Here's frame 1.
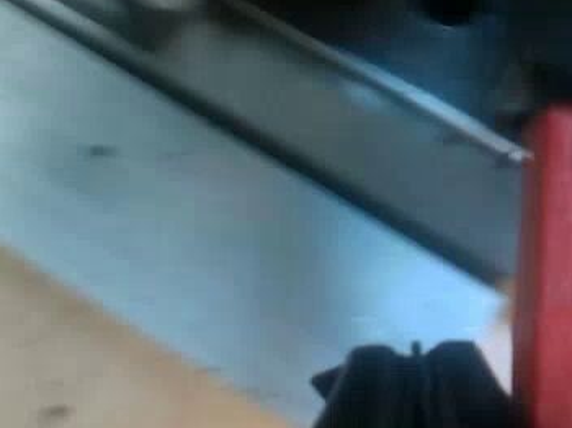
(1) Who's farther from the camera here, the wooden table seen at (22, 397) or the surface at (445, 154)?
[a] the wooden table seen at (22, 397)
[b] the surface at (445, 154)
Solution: [a] the wooden table seen at (22, 397)
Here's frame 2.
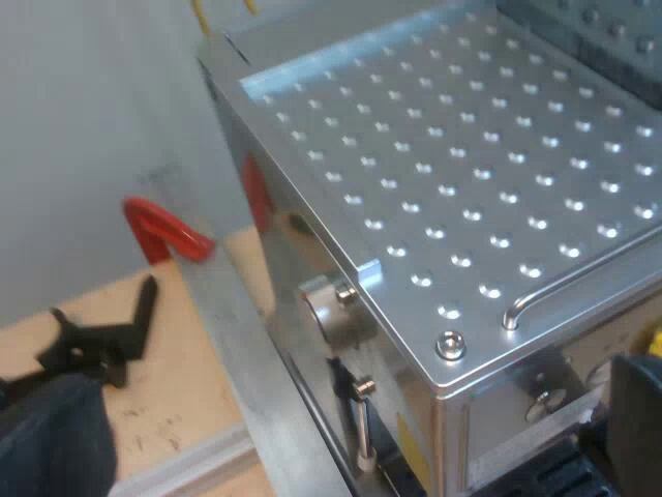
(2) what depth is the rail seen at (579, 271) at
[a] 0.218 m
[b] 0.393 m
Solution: [a] 0.218 m
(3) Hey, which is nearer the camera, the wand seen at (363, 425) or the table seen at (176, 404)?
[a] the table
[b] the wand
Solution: [b] the wand
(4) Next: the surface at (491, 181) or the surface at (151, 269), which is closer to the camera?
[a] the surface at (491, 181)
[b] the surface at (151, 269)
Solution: [a] the surface at (491, 181)
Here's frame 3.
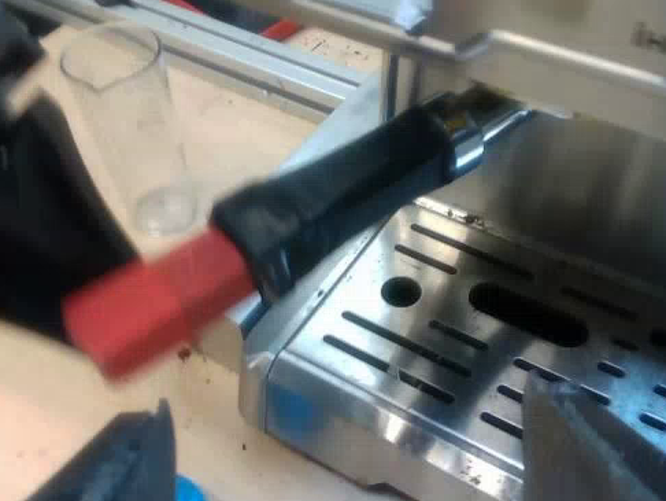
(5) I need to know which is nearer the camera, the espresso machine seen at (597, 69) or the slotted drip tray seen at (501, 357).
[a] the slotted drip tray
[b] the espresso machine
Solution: [b] the espresso machine
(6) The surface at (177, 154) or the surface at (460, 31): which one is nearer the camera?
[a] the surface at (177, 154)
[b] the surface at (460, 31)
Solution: [b] the surface at (460, 31)
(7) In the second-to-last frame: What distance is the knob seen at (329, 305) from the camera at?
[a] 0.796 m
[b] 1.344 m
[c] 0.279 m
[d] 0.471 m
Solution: [c] 0.279 m
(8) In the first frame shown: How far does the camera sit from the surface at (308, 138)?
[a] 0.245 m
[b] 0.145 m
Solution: [a] 0.245 m
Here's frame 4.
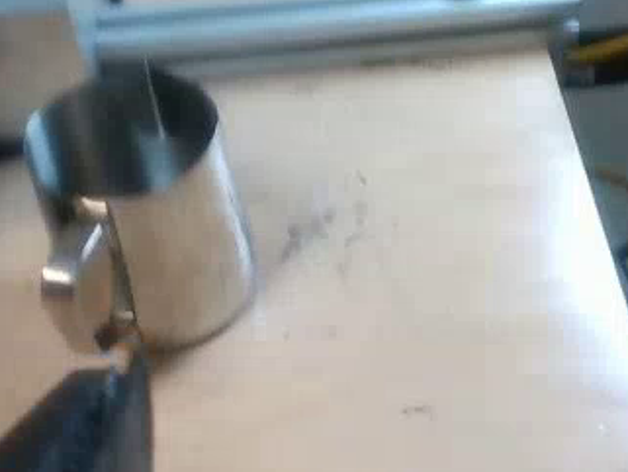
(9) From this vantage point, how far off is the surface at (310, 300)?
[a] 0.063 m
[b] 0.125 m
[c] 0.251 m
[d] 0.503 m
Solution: [d] 0.503 m
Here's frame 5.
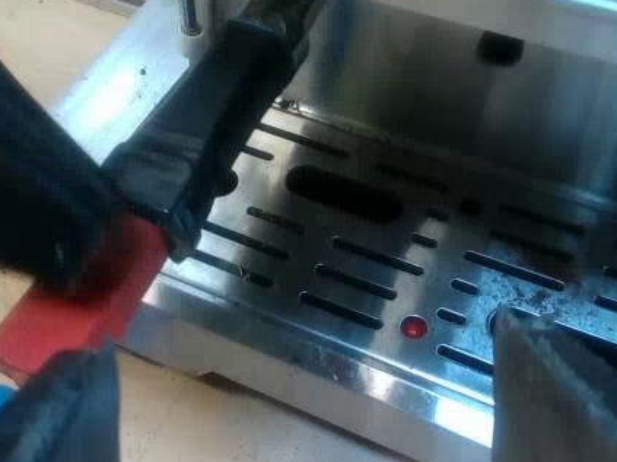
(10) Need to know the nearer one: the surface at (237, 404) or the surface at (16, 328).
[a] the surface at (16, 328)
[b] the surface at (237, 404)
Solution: [a] the surface at (16, 328)
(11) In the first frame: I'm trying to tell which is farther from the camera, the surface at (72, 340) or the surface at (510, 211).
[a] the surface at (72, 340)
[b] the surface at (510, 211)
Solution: [a] the surface at (72, 340)
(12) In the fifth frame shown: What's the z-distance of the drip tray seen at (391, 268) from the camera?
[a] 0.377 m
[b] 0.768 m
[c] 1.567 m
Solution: [a] 0.377 m
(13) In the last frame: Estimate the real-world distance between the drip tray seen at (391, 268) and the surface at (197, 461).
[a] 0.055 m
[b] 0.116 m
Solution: [b] 0.116 m
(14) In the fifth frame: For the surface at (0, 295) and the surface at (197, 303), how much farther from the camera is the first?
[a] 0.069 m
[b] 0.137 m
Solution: [a] 0.069 m
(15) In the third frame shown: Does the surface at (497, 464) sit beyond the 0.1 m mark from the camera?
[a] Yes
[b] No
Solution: [a] Yes
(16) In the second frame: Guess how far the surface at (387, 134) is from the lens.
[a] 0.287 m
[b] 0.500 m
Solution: [a] 0.287 m
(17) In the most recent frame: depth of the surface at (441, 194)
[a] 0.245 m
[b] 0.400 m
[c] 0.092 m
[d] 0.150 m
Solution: [b] 0.400 m
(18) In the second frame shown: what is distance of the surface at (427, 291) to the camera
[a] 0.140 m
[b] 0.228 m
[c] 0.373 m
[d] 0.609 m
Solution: [b] 0.228 m
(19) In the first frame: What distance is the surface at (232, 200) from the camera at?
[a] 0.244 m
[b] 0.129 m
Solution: [a] 0.244 m
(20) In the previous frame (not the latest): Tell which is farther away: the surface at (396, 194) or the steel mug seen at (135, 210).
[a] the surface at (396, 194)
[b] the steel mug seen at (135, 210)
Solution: [a] the surface at (396, 194)
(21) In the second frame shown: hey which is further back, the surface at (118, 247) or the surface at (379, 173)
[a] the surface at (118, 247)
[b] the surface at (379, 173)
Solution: [a] the surface at (118, 247)
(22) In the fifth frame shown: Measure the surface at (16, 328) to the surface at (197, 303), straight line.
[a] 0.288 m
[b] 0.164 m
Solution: [b] 0.164 m
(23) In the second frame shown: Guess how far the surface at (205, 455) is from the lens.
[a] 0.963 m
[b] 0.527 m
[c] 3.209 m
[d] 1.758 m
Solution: [b] 0.527 m
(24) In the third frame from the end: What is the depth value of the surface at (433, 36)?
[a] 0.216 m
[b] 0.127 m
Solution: [a] 0.216 m
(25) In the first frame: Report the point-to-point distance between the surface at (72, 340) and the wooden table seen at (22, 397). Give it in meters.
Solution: 0.020 m
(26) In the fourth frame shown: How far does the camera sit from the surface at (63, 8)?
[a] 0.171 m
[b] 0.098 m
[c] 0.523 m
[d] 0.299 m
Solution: [c] 0.523 m
